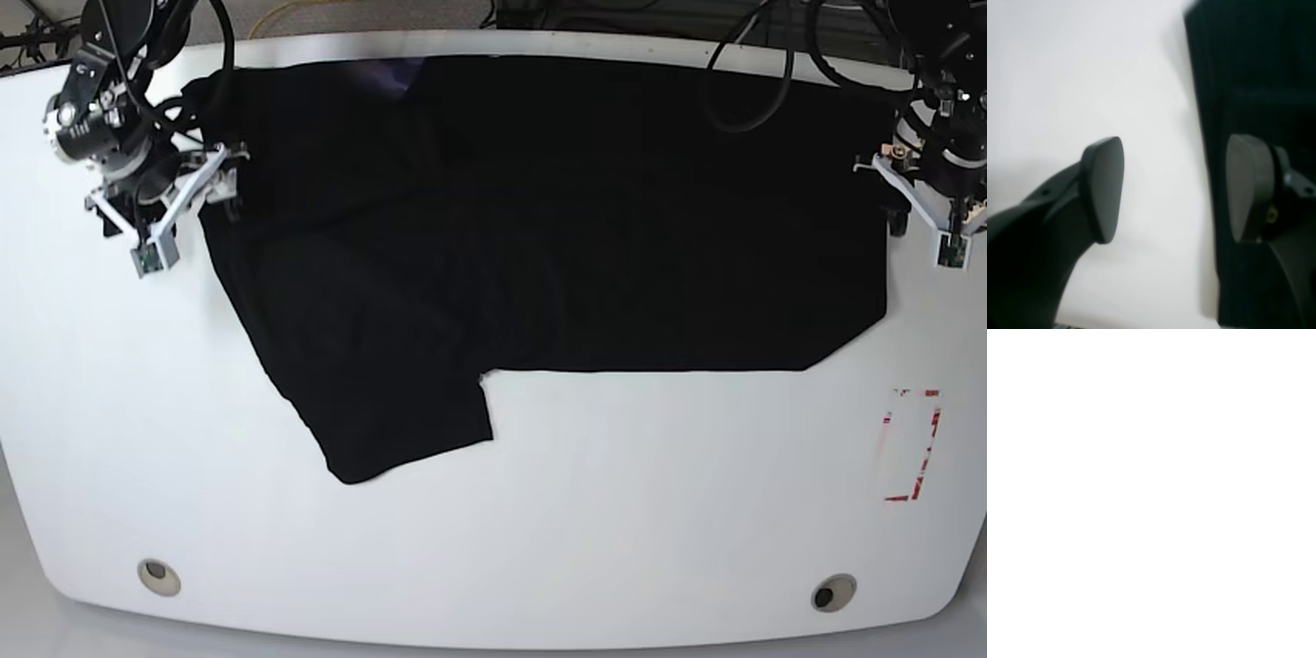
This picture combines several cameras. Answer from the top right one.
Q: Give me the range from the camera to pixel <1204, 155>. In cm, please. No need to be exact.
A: approx. 20 cm
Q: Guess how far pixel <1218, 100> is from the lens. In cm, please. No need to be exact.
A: approx. 20 cm
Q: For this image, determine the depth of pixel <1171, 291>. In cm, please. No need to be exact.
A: approx. 21 cm
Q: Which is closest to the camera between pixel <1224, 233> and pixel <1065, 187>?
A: pixel <1065, 187>
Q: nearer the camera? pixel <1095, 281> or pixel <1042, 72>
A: pixel <1095, 281>
